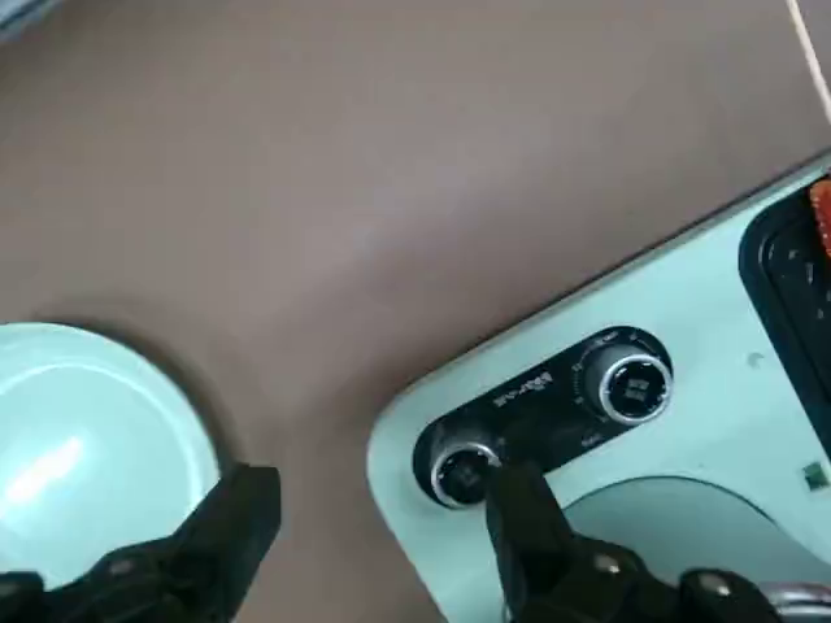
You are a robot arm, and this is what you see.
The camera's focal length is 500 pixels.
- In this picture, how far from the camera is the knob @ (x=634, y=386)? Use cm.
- I'd say 20.9 centimetres.
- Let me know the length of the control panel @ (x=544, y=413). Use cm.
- Around 12.7 centimetres long.
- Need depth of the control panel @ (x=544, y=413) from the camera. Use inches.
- 9.0 inches or so.
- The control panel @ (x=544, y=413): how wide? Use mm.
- About 48 millimetres across.
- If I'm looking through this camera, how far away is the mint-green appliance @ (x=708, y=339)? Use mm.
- Somewhere near 225 millimetres.
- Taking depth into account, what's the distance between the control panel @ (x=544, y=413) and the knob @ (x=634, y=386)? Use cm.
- My estimate is 4.1 centimetres.
